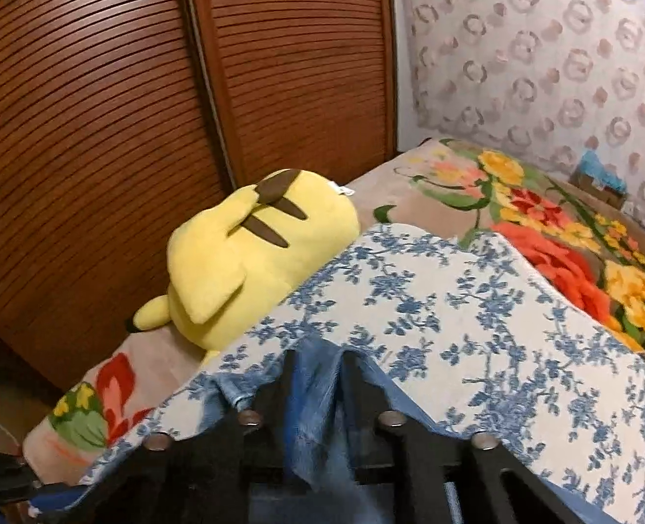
Query: Tell me the distance from the camera to the flowered blanket at pixel (x=567, y=243).
a) 0.701 meters
b) 1.349 meters
Result: a
Query: Would you say the spot at (x=288, y=282) sits under 0.32 meters away from the camera?
a) No
b) Yes
Result: a
Query: How far back from the lens is the spot at (x=98, y=368)?
a) 4.706 meters
b) 1.059 meters
c) 0.502 meters
d) 2.232 meters
Result: c
